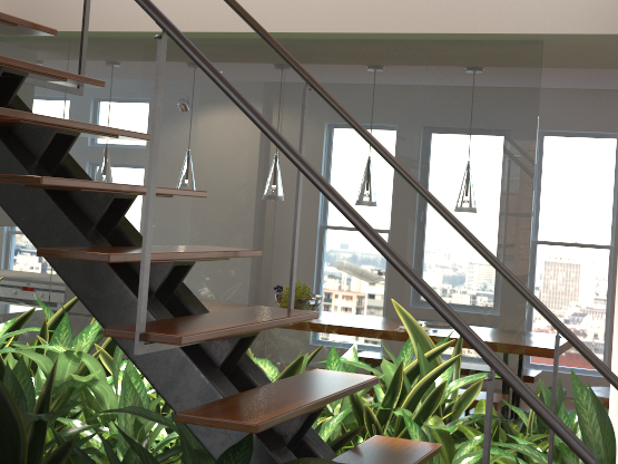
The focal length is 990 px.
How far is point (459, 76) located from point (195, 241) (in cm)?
148

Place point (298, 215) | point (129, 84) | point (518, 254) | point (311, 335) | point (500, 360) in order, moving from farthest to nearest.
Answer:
1. point (129, 84)
2. point (311, 335)
3. point (518, 254)
4. point (298, 215)
5. point (500, 360)

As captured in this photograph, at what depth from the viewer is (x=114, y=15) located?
15.7ft

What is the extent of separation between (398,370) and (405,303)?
107cm

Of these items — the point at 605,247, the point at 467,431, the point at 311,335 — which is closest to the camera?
the point at 467,431

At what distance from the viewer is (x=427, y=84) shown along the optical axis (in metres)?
4.31

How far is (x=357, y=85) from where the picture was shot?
444cm

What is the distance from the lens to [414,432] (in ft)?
10.5

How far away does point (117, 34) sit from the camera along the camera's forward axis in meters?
4.85

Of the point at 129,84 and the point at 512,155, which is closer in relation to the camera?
the point at 512,155

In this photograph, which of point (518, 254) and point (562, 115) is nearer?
point (518, 254)

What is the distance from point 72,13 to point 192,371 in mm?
2890

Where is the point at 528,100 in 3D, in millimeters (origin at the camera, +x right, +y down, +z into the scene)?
(934, -557, 4125)

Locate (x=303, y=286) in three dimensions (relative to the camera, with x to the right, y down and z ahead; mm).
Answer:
(-22, 244, 4536)

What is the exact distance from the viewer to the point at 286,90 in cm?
458

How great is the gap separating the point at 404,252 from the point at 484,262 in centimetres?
36

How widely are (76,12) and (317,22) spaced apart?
128 cm

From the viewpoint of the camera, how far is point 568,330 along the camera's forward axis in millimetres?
2633

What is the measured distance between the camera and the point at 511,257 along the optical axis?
13.6ft

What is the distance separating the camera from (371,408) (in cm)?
371

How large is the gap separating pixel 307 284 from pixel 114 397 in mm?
1137

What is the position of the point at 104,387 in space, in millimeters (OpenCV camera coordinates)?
(-726, 552, 3659)

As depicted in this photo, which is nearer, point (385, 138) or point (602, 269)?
point (385, 138)
